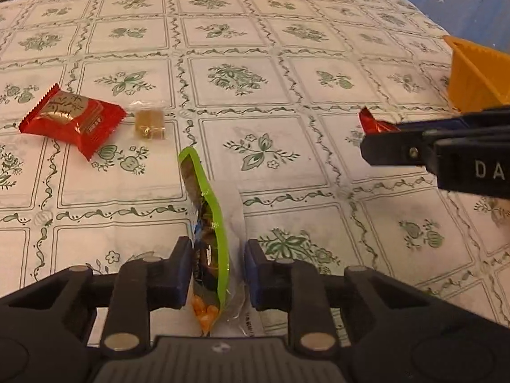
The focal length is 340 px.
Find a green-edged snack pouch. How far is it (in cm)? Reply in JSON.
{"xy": [217, 287], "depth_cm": 12.9}
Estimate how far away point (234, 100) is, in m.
0.28
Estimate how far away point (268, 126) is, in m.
0.26
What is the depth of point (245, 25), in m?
0.36
